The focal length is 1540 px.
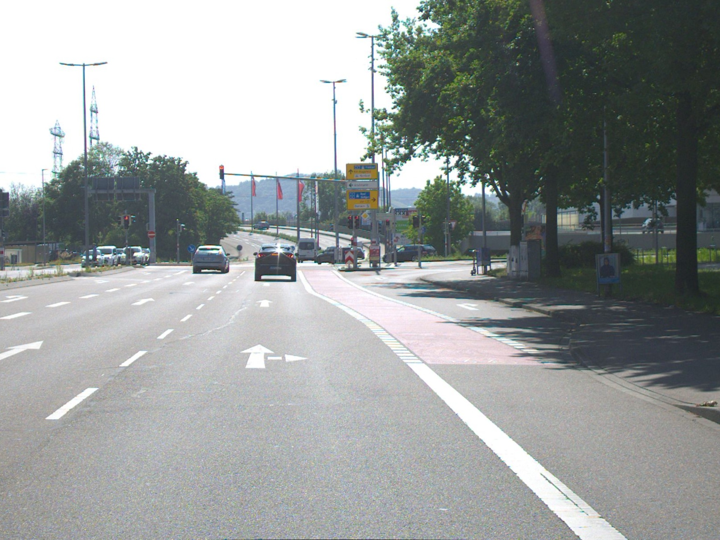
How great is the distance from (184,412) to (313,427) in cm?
164

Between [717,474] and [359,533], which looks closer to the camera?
[359,533]

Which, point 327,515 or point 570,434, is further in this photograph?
point 570,434

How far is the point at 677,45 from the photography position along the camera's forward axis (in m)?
26.6

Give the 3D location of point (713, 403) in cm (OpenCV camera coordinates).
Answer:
(336, 126, 1471)

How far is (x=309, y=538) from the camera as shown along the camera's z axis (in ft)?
26.4

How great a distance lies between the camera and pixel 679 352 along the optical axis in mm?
21425

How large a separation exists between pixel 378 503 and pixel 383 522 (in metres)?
0.75

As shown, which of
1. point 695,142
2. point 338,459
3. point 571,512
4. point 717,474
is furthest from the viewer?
point 695,142

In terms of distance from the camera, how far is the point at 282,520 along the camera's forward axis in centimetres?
858

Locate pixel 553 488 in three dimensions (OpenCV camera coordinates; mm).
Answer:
(1218, 1368, 9728)

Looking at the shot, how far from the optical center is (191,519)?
28.1ft

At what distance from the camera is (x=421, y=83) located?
59147 millimetres

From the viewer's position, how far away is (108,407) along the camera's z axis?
47.4 feet

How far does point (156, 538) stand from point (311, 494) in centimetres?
163

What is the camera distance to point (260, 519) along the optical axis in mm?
8677

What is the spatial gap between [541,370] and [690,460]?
8289mm

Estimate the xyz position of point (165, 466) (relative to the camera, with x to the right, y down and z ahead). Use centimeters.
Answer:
(-133, 134, 1054)

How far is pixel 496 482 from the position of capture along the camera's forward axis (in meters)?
10.1

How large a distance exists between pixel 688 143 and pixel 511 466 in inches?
1257

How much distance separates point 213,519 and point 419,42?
62721 mm

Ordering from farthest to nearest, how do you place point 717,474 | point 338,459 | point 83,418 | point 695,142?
point 695,142 → point 83,418 → point 338,459 → point 717,474

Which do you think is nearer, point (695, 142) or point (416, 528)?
point (416, 528)
